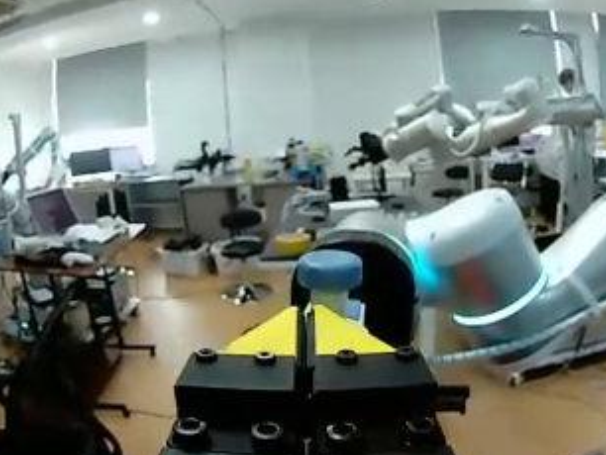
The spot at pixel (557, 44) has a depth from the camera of 427 cm.
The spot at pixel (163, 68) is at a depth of 481 cm.
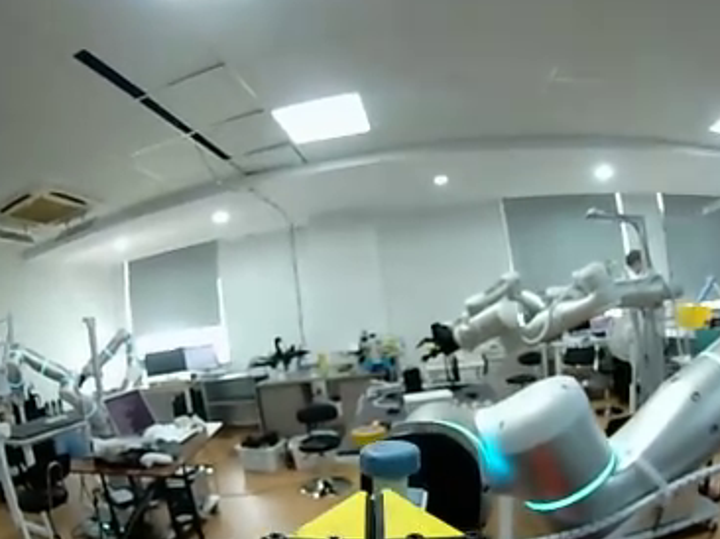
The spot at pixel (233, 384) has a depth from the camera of 492 cm.
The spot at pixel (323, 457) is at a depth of 308 cm.
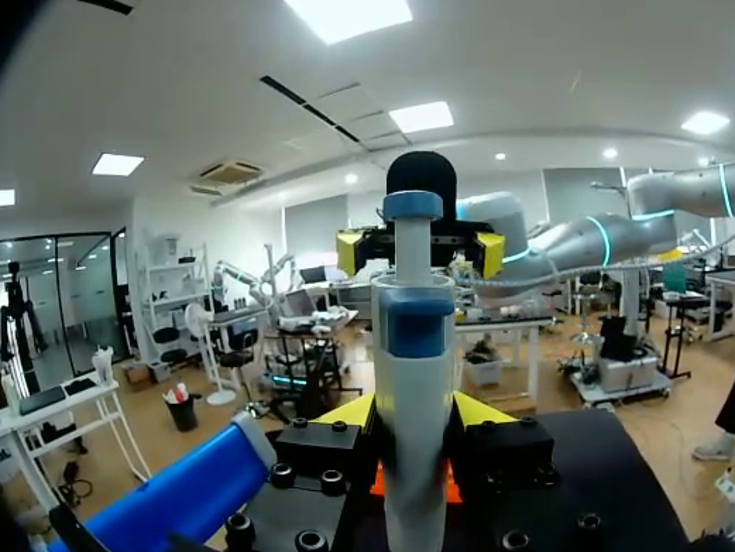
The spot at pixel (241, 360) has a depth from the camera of 223 cm.
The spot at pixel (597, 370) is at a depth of 164 cm.
